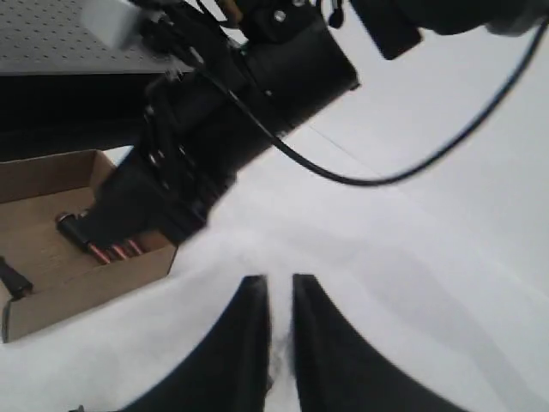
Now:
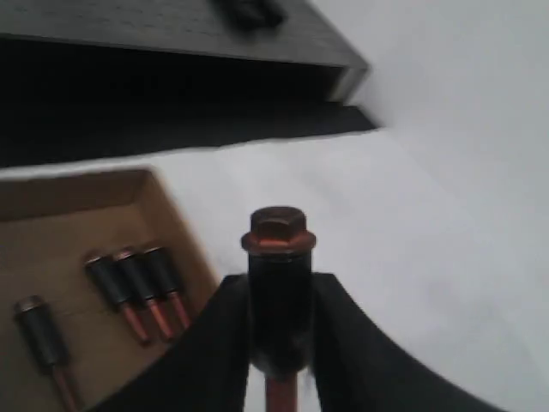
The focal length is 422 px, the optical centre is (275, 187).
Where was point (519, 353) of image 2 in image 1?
[360, 252]
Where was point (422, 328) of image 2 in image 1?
[285, 246]
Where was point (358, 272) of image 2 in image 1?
[234, 222]
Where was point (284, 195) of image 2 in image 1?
hidden
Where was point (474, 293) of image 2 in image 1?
[323, 224]
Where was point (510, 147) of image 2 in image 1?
[337, 138]
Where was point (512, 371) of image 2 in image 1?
[356, 262]
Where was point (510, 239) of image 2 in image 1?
[347, 193]
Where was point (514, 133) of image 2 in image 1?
[336, 128]
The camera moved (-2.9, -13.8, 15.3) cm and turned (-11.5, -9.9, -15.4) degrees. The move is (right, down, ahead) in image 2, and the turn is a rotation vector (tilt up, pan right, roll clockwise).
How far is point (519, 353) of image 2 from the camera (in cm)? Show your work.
Match in image 1: (360, 252)
Lens distortion: small
Without the rotation = (360, 252) rotated by (11.5, 9.9, 15.4) degrees = (427, 199)
Parallax in y = 199 - 353 = -154 px
Pixels from centre = 199 - 187 = 12 px
Depth = (focal length * move down - pixels from centre * move ahead) / parallax = (422 * (-13.8) - 12 * 15.3) / (-154) = (-5823.6 - 183.6) / (-154) = -6007.2 / (-154) = 39.0 cm
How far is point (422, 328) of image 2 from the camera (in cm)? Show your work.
Match in image 1: (285, 246)
Lens distortion: small
Without the rotation = (285, 246) rotated by (11.5, 9.9, 15.4) degrees = (353, 172)
Parallax in y = 172 - 328 = -156 px
Pixels from centre = 172 - 187 = -15 px
Depth = (focal length * move down - pixels from centre * move ahead) / parallax = (422 * (-13.8) - (-15) * 15.3) / (-156) = (-5823.6 - (-229.5)) / (-156) = -5594.1 / (-156) = 35.9 cm
